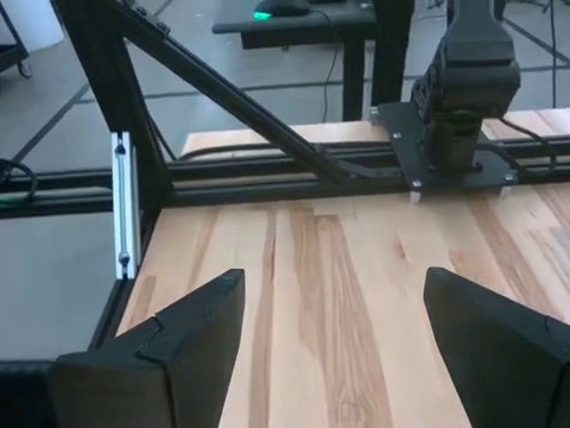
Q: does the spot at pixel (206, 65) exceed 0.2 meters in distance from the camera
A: Yep.
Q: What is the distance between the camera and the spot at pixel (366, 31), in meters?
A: The camera is 0.823 meters from the spot at pixel (366, 31).
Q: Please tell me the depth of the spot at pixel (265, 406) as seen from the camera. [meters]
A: Close to 0.292 meters.
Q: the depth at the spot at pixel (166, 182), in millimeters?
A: Roughly 463 millimeters from the viewpoint.
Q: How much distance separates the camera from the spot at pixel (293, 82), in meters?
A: About 2.655 meters from the camera.
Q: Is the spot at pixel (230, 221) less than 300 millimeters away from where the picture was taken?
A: Nope.
